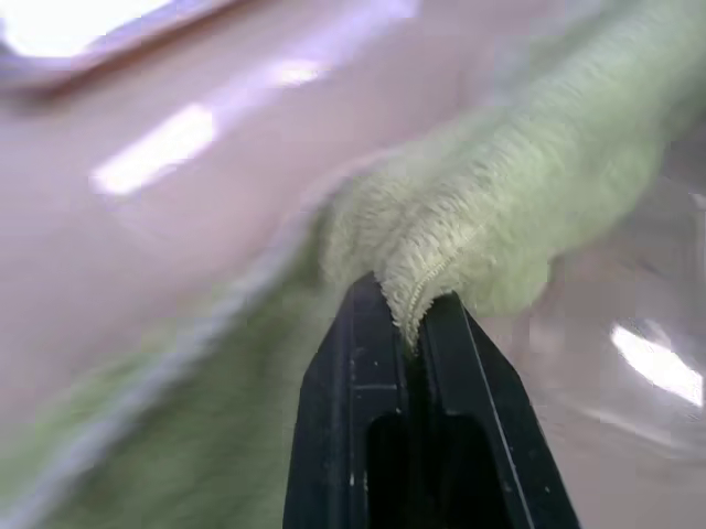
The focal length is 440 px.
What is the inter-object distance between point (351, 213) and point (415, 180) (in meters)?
0.017

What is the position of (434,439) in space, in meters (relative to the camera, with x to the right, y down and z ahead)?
(0.011, 0.024, 0.061)

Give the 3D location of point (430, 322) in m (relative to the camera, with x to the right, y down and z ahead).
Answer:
(0.012, 0.009, 0.069)

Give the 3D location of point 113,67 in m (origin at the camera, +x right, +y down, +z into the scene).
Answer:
(-0.124, -0.103, 0.222)

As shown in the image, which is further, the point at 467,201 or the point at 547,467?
the point at 467,201

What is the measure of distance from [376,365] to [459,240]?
28 mm

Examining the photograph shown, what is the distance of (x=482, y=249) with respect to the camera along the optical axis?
82 mm

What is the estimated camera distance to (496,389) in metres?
0.062

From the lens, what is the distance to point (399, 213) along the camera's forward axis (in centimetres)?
8.4

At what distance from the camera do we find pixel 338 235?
0.103m

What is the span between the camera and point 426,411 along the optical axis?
0.209 feet

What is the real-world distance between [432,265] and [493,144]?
34mm

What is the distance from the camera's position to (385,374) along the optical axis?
0.207 ft

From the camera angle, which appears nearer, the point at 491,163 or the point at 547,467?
the point at 547,467

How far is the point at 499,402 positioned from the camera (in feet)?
0.197

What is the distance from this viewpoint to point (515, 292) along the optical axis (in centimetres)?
10.6

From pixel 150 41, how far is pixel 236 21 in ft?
0.162

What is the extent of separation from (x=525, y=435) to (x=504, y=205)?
44 mm

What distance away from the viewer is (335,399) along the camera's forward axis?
0.060 meters
